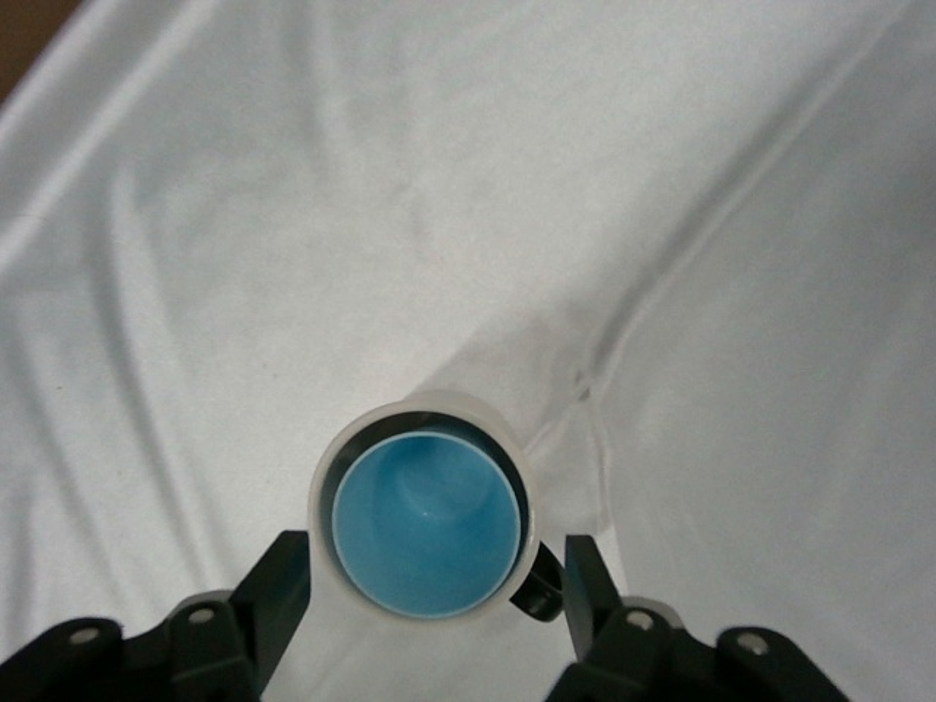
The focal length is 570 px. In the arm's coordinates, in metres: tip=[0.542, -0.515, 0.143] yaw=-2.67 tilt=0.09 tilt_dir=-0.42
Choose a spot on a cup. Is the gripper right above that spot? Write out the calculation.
Cup: at (424, 525)
Spot straight below the gripper: (466, 477)
Offset right in the picture ≈ -0.019 m
Offset up in the picture ≈ -0.020 m
Picture right, in the arm's axes = (cos(yaw), sin(yaw)) = (cos(-2.67), sin(-2.67)) = (-0.891, -0.454)
Picture up, in the arm's axes = (-sin(yaw), cos(yaw)) = (0.454, -0.891)
Move = offset right × picture right + offset up × picture up = -0.019 × (-0.891, -0.454) + (-0.020) × (0.454, -0.891) = (0.008, 0.026) m
Goal = tip + move = (0.542, -0.515) + (0.008, 0.026) = (0.550, -0.489) m
Length of the move = √(0.008² + 0.026²) = 0.027 m
Lined up (within 0.02 m)? 0.027 ≥ 0.02, so no
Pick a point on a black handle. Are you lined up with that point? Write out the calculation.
Black handle: at (537, 598)
Spot straight below the gripper: (466, 477)
Offset right in the picture ≈ 0.034 m
Offset up in the picture ≈ -0.051 m
Picture right, in the arm's axes = (cos(yaw), sin(yaw)) = (cos(-2.67), sin(-2.67)) = (-0.891, -0.454)
Picture up, in the arm's axes = (-sin(yaw), cos(yaw)) = (0.454, -0.891)
Move = offset right × picture right + offset up × picture up = 0.034 × (-0.891, -0.454) + (-0.051) × (0.454, -0.891) = (-0.053, 0.030) m
Goal = tip + move = (0.542, -0.515) + (-0.053, 0.030) = (0.489, -0.485) m
Length of the move = √((-0.053)² + 0.030²) = 0.061 m
Lined up (within 0.02 m)? 0.061 ≥ 0.02, so no
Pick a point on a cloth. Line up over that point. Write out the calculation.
Cloth: at (632, 223)
Spot straight below the gripper: (466, 477)
Offset right in the picture ≈ 0.090 m
Offset up in the picture ≈ 0.129 m
Picture right, in the arm's axes = (cos(yaw), sin(yaw)) = (cos(-2.67), sin(-2.67)) = (-0.891, -0.454)
Picture up, in the arm's axes = (-sin(yaw), cos(yaw)) = (0.454, -0.891)
Move = offset right × picture right + offset up × picture up = 0.090 × (-0.891, -0.454) + 0.129 × (0.454, -0.891) = (-0.022, -0.156) m
Goal = tip + move = (0.542, -0.515) + (-0.022, -0.156) = (0.520, -0.671) m
Length of the move = √((-0.022)² + (-0.156)²) = 0.158 m
Lined up before the move (within 0.02 m)? 0.158 ≥ 0.02, so no
